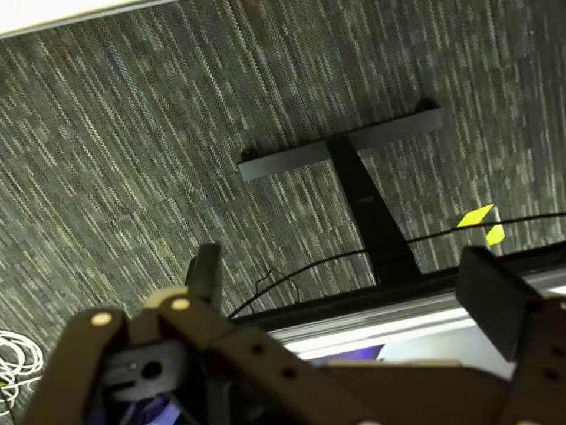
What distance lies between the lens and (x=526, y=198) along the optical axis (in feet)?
4.777

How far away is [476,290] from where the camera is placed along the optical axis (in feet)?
0.493

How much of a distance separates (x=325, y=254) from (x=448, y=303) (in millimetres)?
1058

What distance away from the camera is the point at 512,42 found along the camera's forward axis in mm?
1240

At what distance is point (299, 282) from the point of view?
1538 mm

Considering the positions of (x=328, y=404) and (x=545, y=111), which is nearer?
(x=328, y=404)

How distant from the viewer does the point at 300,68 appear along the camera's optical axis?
1241mm

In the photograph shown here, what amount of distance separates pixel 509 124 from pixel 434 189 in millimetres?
286

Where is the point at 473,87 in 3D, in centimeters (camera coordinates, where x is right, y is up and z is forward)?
(55.3, 36.3, 128.8)

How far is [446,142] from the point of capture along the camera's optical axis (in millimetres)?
1357

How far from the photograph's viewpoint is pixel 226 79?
4.075 feet

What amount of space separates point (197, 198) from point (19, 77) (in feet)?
2.047

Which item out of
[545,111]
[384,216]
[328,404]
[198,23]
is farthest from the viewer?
[545,111]

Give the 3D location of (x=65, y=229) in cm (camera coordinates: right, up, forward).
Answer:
(-74.0, -5.9, 143.8)

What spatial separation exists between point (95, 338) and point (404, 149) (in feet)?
4.432

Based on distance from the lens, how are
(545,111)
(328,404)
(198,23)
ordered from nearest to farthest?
(328,404) < (198,23) < (545,111)

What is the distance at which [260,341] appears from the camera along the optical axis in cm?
9.2

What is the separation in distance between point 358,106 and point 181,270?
0.811 meters

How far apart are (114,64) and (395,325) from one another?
1.111 m

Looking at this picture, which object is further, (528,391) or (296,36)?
(296,36)

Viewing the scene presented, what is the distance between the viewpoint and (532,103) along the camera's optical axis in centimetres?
132.0

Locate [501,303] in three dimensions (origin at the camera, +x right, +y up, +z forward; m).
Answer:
(0.066, -0.027, 0.135)

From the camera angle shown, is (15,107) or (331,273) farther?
(331,273)
